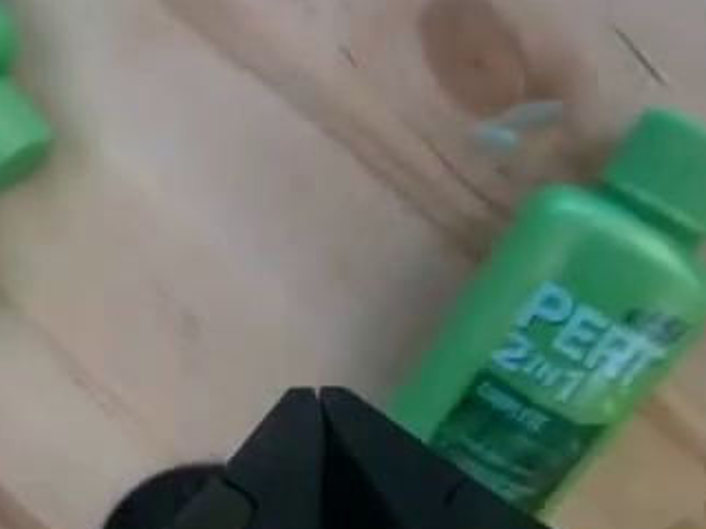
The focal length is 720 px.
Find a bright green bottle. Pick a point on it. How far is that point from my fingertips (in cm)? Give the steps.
Where the fingertips would meet: pixel (328, 411), depth ~ 10.9 cm
Bright green bottle: pixel (590, 303), depth ~ 12.2 cm
Forward = object depth - fingertip depth = 12.2 - 10.9 = 1.3 cm
Right of the fingertips ~ 4.6 cm
Down from the fingertips ~ -1.6 cm
Straight-line distance = sqrt(forward**2 + right**2 + down**2) = sqrt(1.3**2 + 4.6**2 + (-1.6)**2) = 5.0 cm
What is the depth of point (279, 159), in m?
0.151
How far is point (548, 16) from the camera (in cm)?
13.4
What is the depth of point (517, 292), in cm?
12.4
